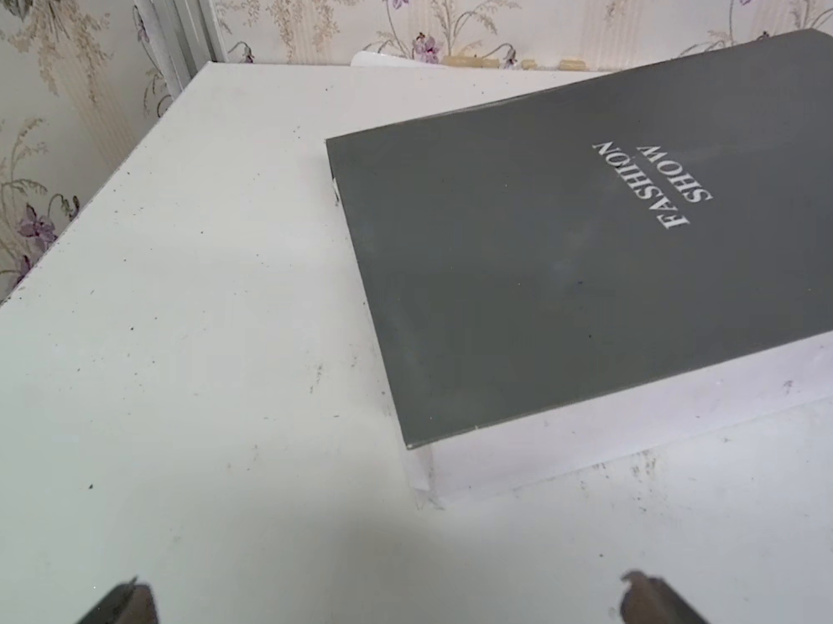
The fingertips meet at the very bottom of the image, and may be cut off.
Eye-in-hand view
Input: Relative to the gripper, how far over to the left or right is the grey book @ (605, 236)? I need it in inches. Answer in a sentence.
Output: My estimate is 3.2 inches right.
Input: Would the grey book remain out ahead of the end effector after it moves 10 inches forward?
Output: No
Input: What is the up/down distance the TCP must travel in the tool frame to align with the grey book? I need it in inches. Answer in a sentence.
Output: I'd say 0.3 inches up.
